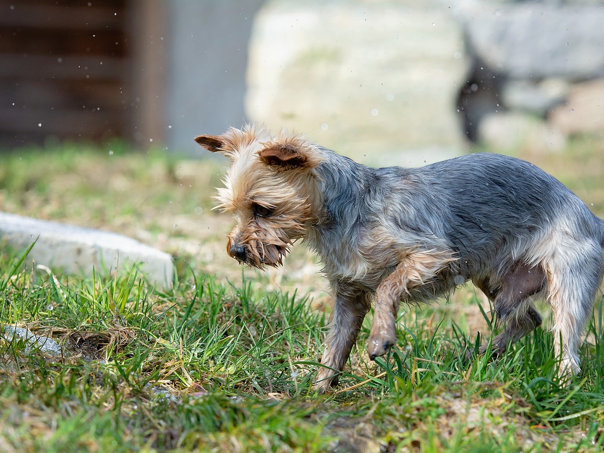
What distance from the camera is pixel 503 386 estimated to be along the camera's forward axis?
8.90 ft

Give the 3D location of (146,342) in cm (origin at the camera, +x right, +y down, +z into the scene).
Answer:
(-73, 54, 328)

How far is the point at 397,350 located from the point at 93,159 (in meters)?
5.98

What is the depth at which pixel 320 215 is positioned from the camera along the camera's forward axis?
3179 mm

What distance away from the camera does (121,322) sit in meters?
3.39

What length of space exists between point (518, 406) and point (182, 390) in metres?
1.40

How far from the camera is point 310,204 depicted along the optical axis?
3.12 m

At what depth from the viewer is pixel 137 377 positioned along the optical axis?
2879mm

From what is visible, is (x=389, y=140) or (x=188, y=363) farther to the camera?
(x=389, y=140)

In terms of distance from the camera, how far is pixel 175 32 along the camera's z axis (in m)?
10.3

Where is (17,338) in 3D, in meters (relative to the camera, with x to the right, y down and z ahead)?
(-1.27, 0.50, 3.10)

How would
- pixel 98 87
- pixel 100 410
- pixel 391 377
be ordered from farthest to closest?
pixel 98 87 > pixel 391 377 > pixel 100 410

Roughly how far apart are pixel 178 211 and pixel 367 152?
290 cm

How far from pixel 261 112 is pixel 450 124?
2392 mm

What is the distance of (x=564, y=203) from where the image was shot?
3.41 metres

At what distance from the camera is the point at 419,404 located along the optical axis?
261 cm

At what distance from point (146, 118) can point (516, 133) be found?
549cm

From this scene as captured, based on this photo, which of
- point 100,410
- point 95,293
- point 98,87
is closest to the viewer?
point 100,410

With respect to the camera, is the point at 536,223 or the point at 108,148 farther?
the point at 108,148

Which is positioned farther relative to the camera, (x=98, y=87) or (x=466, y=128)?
(x=98, y=87)

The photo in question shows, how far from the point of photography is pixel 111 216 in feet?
19.9

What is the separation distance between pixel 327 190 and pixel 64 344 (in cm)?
138

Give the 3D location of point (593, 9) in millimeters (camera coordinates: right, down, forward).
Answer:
(3621, -2696, 8662)
